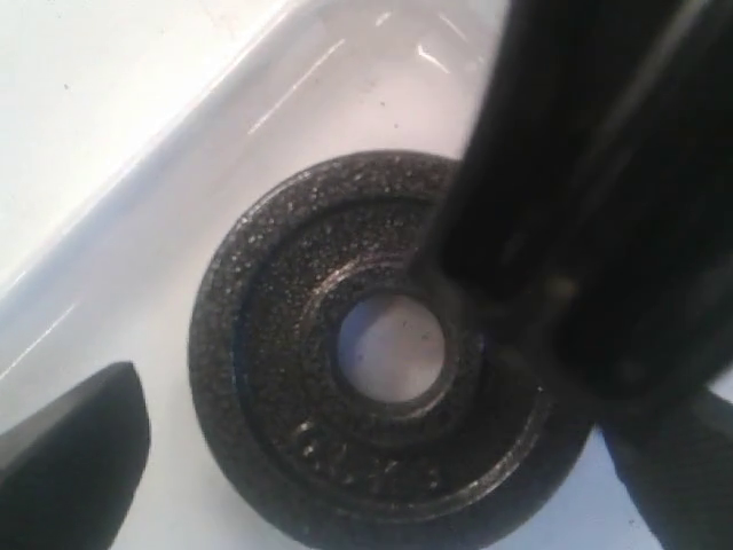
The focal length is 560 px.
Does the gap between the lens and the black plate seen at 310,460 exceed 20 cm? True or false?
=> false
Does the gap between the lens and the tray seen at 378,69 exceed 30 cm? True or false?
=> false
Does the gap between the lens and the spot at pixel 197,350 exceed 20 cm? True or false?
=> false
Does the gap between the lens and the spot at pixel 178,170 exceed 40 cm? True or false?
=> false
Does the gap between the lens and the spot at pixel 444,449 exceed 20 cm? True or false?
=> false
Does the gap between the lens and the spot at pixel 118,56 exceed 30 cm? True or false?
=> false
